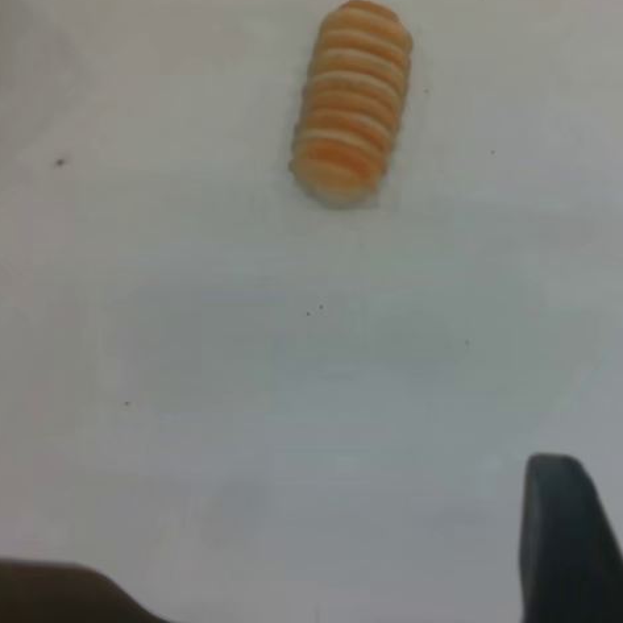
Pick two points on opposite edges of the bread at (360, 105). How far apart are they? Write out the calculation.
Real span ≈ 6.1 cm
Endpoints: (304, 93), (401, 114)
Span in pixels = sqrt((401 - 304)^2 + (114 - 93)^2) = 99 px
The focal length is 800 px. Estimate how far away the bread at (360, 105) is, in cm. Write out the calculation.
Depth = focal length * real span / span in pixels = 800 * 6.1 / 99 = 49.3 cm
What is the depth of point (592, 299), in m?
0.476
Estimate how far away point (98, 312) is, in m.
0.468
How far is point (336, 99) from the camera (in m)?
0.486
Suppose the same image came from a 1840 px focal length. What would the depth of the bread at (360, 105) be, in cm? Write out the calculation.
Depth = focal length * real span / span in pixels = 1840 * 6.1 / 99 = 113.4 cm
